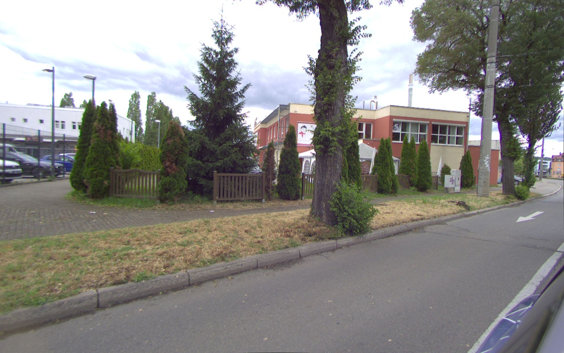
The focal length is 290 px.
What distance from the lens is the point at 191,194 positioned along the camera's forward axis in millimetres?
10700

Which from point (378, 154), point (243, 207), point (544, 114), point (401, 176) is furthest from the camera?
point (544, 114)

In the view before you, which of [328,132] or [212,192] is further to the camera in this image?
[212,192]

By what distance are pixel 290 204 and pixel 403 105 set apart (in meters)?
20.4

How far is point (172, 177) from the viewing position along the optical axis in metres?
9.36

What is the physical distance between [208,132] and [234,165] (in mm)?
1688

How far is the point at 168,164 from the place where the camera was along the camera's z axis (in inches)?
368

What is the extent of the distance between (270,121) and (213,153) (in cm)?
2586

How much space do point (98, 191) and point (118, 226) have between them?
4529mm

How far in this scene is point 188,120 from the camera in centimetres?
1247

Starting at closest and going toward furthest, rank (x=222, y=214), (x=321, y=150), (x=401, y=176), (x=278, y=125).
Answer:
1. (x=321, y=150)
2. (x=222, y=214)
3. (x=401, y=176)
4. (x=278, y=125)

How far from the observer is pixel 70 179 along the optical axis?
34.0 ft

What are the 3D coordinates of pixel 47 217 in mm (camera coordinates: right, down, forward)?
(-5662, 1043, 7162)

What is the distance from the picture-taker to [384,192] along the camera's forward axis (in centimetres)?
1613

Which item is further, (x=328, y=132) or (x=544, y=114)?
(x=544, y=114)

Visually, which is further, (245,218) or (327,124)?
(245,218)

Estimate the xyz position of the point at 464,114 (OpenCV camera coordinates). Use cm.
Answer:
(1786, -538, 2797)

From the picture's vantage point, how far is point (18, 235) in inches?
211

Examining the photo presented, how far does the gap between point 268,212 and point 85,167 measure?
6.82 metres

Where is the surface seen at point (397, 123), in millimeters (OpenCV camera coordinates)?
(13027, -5162, 31860)

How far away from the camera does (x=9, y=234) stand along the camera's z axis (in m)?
5.51

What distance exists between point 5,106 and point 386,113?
6735 centimetres

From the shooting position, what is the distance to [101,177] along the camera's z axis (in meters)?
9.91
